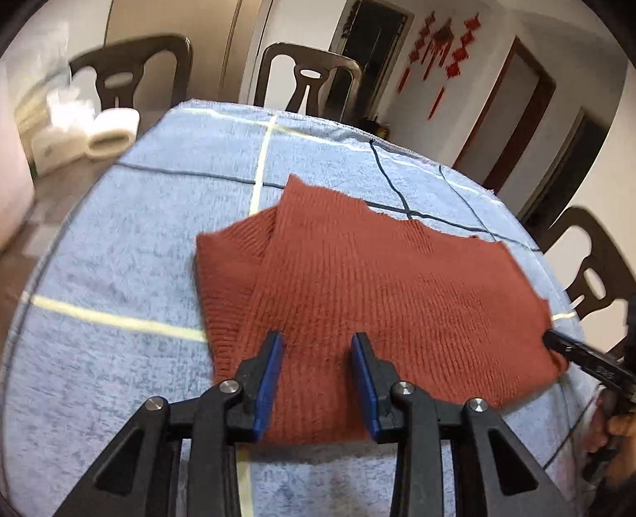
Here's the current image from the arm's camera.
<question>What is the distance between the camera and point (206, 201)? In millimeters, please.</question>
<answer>194 mm</answer>
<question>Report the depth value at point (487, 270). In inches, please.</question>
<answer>9.1 in</answer>
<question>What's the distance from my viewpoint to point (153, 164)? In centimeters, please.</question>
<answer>20.4 cm</answer>
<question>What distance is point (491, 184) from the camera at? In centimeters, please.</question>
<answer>240.3 cm</answer>
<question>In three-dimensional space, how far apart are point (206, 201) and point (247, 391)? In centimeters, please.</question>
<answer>16.5 cm</answer>
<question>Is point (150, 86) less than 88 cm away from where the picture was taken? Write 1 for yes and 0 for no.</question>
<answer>1</answer>
